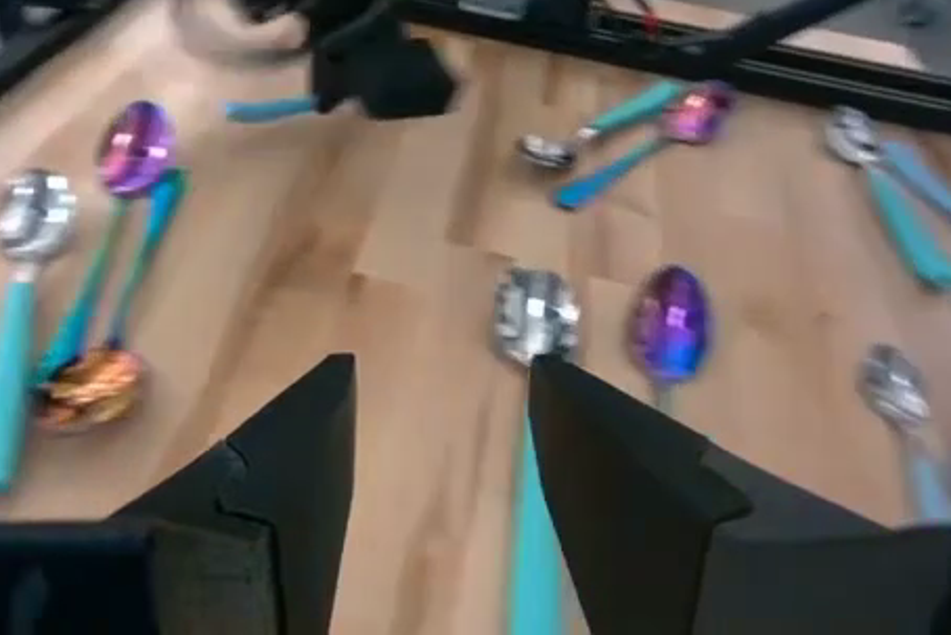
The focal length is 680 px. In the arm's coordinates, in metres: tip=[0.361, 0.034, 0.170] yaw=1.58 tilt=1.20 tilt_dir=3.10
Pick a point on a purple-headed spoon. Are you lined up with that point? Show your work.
Purple-headed spoon: pixel (671, 319)
Where the gripper would land if lowered straight down: below the image
Gap right in the image ≈ 0.158 m
Gap up in the image ≈ 0.176 m
Image right, in the arm's axes = (cos(yaw), sin(yaw)) = (cos(1.58), sin(1.58)) = (-0.009, 1.000)
Image up, in the arm's axes = (-sin(yaw), cos(yaw)) = (-1.000, -0.009)
Move = gap right · image right + gap up · image up = 0.158 · (-0.009, 1.000) + 0.176 · (-1.000, -0.009) = (-0.177, 0.156) m
Goal = tip + move = (0.361, 0.034) + (-0.177, 0.156) = (0.184, 0.190) m
Distance to move = √((-0.177)² + 0.156²) = 0.236 m
Lined up (within 0.02 m)? 0.236 ≥ 0.02, so no
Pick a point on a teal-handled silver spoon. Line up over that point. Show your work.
Teal-handled silver spoon: pixel (11, 309)
Where the gripper would land if lowered straight down: below the image
Gap right in the image ≈ -0.172 m
Gap up in the image ≈ 0.158 m
Image right, in the arm's axes = (cos(yaw), sin(yaw)) = (cos(1.58), sin(1.58)) = (-0.009, 1.000)
Image up, in the arm's axes = (-sin(yaw), cos(yaw)) = (-1.000, -0.009)
Move = gap right · image right + gap up · image up = -0.172 · (-0.009, 1.000) + 0.158 · (-1.000, -0.009) = (-0.156, -0.173) m
Goal = tip + move = (0.361, 0.034) + (-0.156, -0.173) = (0.205, -0.139) m
Distance to move = √((-0.156)² + (-0.173)²) = 0.233 m
Lined up already (within 0.02 m)? 0.233 ≥ 0.02, so no
